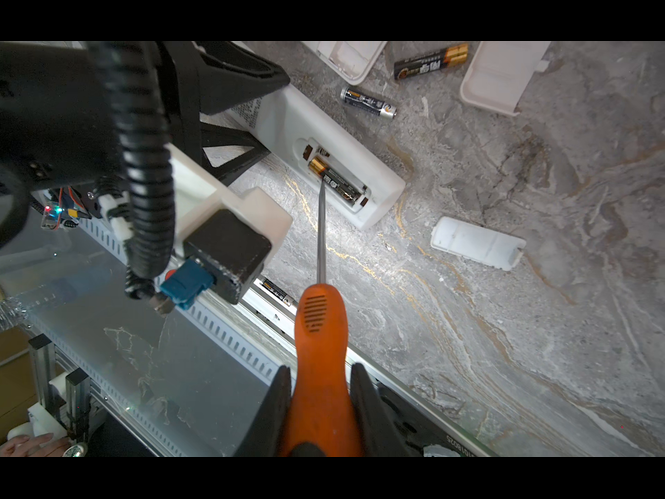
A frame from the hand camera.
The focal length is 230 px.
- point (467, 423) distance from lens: 231mm
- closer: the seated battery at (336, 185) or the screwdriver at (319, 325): The screwdriver
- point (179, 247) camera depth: 102mm
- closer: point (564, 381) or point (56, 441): Point (564, 381)
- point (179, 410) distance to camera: 423mm
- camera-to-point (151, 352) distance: 396mm
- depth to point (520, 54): 139mm
